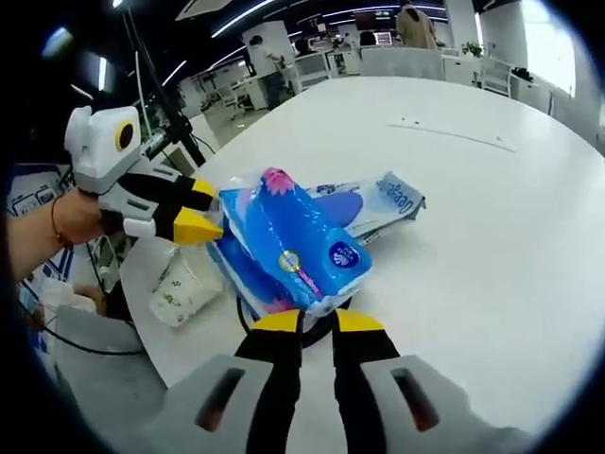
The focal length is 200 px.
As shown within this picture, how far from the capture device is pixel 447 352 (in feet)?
0.36

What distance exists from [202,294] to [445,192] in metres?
0.31

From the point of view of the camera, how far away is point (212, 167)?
0.45 m

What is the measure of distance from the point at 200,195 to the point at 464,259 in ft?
0.91

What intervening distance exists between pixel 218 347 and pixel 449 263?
9.88 inches

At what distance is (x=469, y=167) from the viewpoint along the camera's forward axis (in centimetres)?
22.9

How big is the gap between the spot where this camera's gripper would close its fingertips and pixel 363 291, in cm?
5.6

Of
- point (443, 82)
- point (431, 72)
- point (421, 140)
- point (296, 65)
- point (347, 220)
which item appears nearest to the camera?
point (347, 220)

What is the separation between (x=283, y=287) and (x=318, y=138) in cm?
33.2

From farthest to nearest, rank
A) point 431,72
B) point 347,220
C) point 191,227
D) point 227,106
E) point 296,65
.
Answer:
point 227,106
point 296,65
point 431,72
point 347,220
point 191,227

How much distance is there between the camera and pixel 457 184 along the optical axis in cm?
21.7

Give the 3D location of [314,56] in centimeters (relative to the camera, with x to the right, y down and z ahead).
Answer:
(0.9, -221.5, 201.3)

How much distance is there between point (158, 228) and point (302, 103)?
2.121ft

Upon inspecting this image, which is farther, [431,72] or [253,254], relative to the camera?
[431,72]

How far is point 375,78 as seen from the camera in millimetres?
704

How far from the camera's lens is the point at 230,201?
166mm

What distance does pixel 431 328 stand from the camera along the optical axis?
12.8cm

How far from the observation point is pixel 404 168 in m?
0.26

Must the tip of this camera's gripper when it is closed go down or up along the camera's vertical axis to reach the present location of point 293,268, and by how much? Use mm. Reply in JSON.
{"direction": "up", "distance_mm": 19}

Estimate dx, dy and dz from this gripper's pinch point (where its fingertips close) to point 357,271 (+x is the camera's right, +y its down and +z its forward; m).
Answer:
(0.020, -0.019, 0.008)

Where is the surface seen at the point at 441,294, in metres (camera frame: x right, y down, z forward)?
(0.116, 0.067, 0.144)

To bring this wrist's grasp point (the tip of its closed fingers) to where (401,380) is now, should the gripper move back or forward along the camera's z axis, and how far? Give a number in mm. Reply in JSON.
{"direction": "back", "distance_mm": 83}

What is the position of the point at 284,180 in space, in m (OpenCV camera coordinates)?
(-0.027, -0.036, 0.175)

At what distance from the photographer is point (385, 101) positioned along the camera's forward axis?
465 mm

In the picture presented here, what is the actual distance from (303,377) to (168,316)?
0.509 ft

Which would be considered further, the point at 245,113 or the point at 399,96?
the point at 245,113

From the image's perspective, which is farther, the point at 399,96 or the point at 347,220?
the point at 399,96
